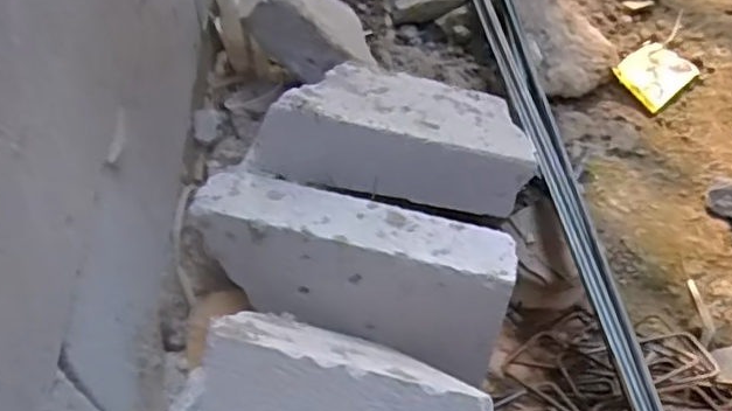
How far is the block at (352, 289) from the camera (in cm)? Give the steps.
Endpoints: (189, 213), (506, 313)
Physical size ≈ 33.0 cm
Size in pixels = √((506 - 189)² + (313 - 213)²) = 332 px
Focal length ≈ 670 px
Distance = focal length × physical size / size in pixels = 670 × 33.0 / 332 = 66.6 cm
